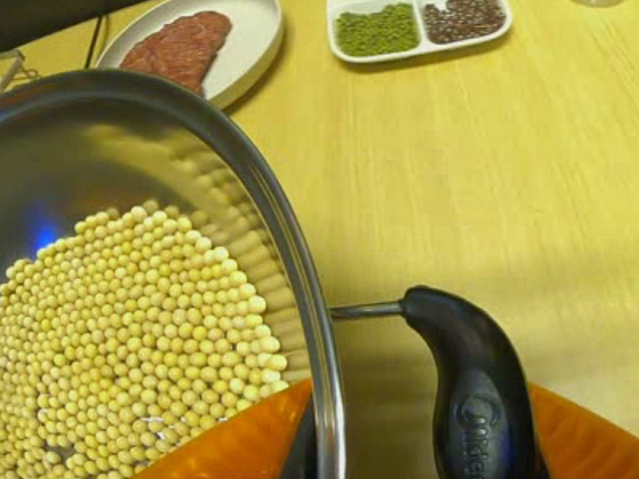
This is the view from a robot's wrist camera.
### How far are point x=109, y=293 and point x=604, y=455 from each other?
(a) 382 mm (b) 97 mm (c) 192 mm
(c) 192 mm

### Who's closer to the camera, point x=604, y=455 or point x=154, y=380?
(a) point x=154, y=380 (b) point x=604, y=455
(b) point x=604, y=455

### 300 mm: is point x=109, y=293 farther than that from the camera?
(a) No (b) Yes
(a) No

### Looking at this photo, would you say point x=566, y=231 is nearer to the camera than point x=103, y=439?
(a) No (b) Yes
(a) No

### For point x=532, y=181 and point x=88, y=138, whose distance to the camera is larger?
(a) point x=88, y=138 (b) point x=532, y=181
(b) point x=532, y=181

